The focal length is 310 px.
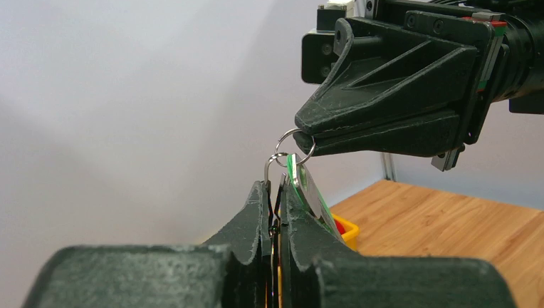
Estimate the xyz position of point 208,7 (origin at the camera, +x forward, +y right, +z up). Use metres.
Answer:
(0.738, -0.153, 0.352)

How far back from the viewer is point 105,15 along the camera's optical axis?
0.64 m

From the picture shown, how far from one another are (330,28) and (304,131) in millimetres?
164

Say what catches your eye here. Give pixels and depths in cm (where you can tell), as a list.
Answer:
- green-headed key (307, 191): 12.0 cm
- thin wire keyring (270, 165)
- small silver split ring (294, 146)

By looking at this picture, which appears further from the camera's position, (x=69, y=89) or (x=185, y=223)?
(x=185, y=223)

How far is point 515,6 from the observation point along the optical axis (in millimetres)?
186

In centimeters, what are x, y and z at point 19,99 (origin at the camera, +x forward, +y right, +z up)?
(58.3, -47.6, 10.3)

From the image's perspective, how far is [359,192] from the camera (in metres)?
0.99

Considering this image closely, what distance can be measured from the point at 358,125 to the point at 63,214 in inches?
27.57

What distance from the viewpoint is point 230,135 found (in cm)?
79.3

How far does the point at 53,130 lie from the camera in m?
0.61

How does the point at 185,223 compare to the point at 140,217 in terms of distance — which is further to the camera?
the point at 185,223

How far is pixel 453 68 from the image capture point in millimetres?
124

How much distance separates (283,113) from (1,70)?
0.61 metres

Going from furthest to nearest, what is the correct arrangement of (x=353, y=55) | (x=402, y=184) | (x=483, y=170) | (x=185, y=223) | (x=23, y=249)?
1. (x=402, y=184)
2. (x=483, y=170)
3. (x=185, y=223)
4. (x=23, y=249)
5. (x=353, y=55)

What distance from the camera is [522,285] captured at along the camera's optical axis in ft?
1.60

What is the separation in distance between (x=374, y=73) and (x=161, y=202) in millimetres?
676

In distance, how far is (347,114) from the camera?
0.12 meters
